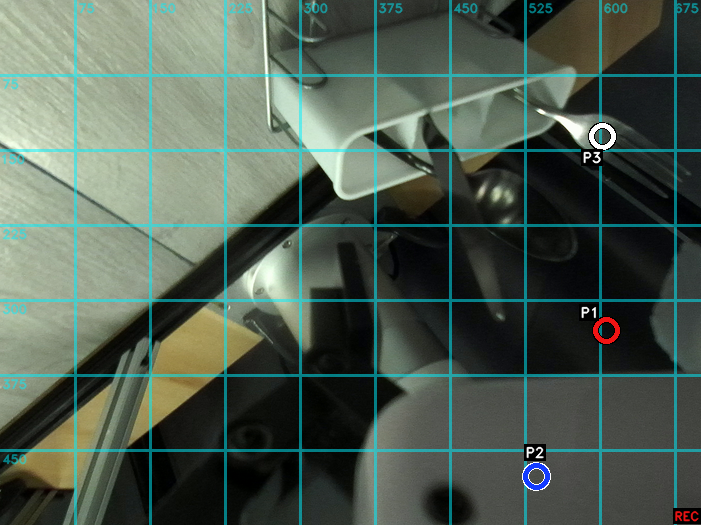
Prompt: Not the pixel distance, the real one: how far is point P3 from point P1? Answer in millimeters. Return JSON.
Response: {"result_mm": 365}

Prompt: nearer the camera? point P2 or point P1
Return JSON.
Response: {"result": "point P2"}

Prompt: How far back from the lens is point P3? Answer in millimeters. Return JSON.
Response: {"result_mm": 323}

